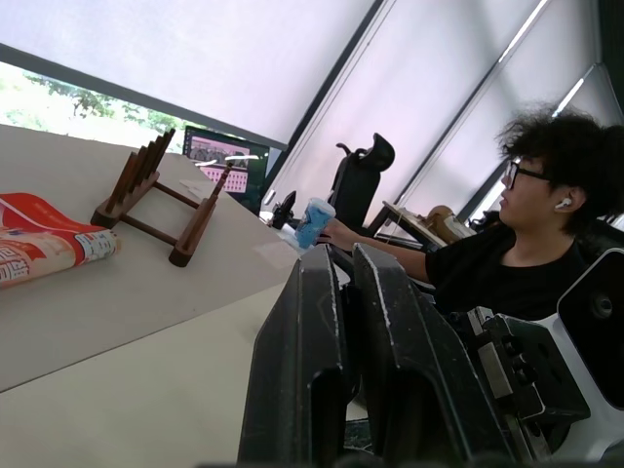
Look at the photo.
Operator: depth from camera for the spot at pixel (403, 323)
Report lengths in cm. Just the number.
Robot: 6.5
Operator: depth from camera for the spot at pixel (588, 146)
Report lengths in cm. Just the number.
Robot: 72.7
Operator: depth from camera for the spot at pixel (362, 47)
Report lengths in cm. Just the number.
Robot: 128.1
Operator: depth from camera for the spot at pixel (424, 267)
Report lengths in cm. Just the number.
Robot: 104.2
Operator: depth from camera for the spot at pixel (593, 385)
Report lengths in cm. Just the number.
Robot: 14.0
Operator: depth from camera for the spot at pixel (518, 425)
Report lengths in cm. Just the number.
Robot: 13.9
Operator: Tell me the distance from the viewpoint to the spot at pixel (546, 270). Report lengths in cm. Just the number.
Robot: 80.5
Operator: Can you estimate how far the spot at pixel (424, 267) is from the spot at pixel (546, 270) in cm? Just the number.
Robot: 30.5
